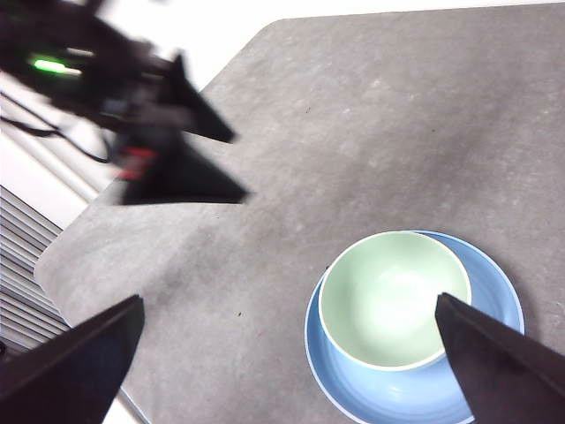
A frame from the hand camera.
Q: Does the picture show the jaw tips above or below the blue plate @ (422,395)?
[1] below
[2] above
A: 2
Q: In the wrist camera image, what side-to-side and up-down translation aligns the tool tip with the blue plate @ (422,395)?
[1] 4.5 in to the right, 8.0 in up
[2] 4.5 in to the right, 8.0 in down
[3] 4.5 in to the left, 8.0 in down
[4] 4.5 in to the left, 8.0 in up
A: 2
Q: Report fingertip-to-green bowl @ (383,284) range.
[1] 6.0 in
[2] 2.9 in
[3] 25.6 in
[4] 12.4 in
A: 4
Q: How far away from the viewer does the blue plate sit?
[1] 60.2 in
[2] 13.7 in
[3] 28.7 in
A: 2
